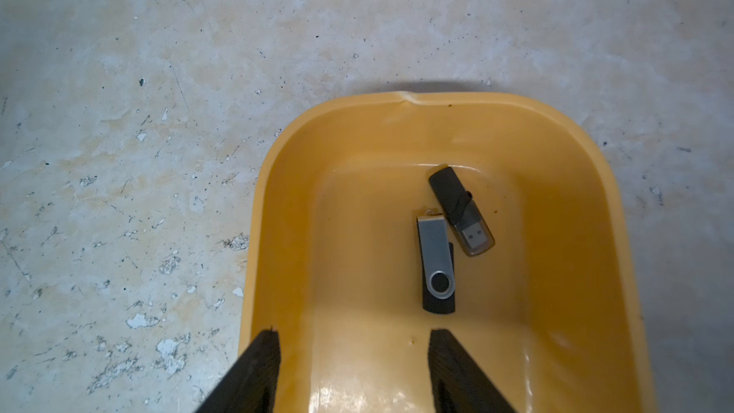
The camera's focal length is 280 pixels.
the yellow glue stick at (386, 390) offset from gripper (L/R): Not in frame.
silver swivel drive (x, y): (434, 261)
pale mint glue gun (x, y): Pale mint glue gun not visible.
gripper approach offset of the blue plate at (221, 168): Blue plate not found.
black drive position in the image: (458, 211)
